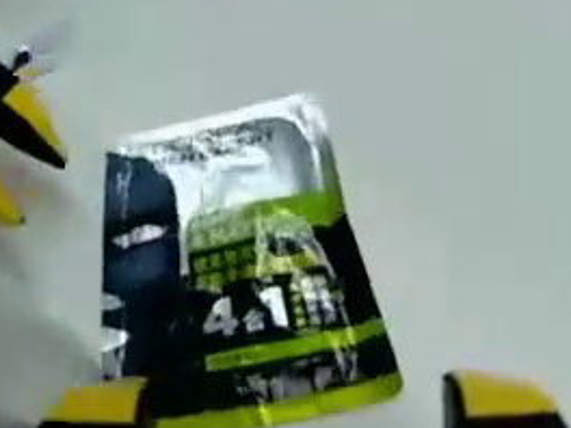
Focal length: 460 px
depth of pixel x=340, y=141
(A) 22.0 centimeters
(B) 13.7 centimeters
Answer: A
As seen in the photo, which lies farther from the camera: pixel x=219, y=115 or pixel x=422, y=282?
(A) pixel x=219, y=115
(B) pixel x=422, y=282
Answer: A
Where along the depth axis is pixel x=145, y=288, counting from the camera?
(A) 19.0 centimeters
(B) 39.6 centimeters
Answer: A
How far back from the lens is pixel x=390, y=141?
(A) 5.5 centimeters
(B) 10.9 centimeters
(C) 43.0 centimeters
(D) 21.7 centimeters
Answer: D
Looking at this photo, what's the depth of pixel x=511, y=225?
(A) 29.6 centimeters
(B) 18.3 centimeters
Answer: B
